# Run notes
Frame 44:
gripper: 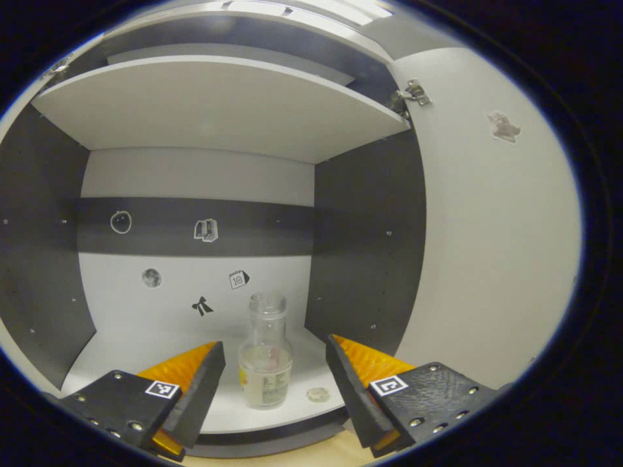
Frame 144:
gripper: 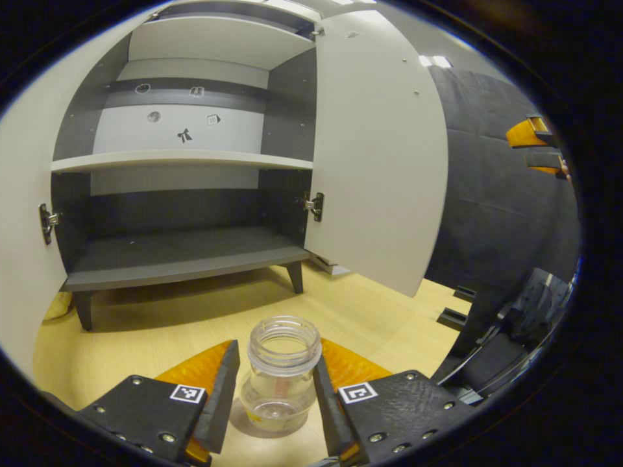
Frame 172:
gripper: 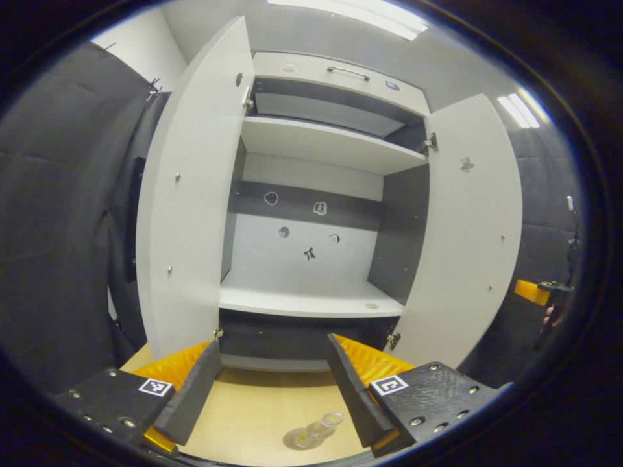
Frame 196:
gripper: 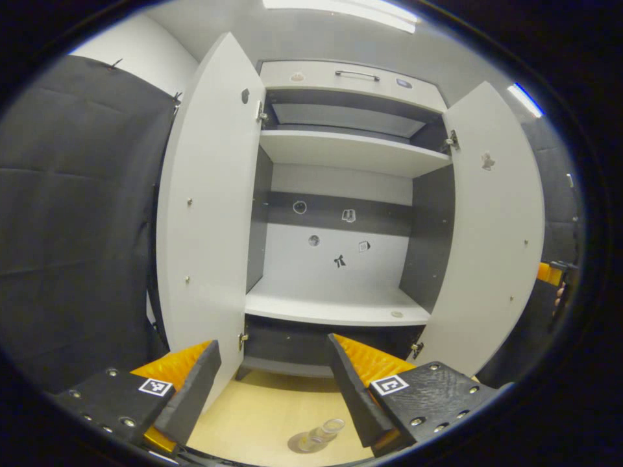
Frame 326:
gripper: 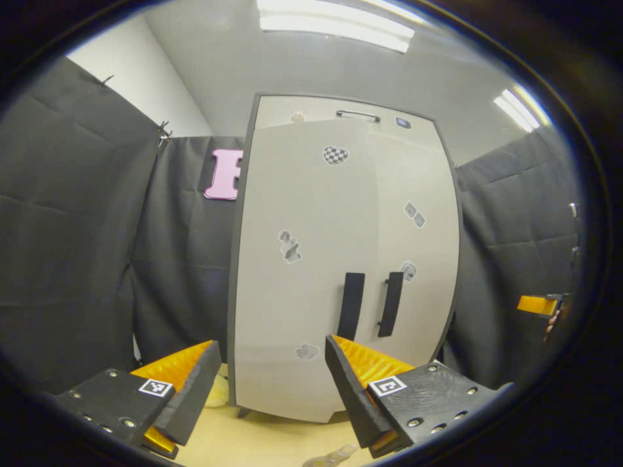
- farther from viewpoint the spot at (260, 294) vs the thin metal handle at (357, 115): the thin metal handle at (357, 115)
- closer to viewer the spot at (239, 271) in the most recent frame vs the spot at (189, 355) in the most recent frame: the spot at (189, 355) in the most recent frame
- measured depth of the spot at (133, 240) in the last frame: 673 mm
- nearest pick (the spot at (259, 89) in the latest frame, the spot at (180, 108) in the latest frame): the spot at (180, 108) in the latest frame
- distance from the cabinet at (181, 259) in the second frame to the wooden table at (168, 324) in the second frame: 150 mm
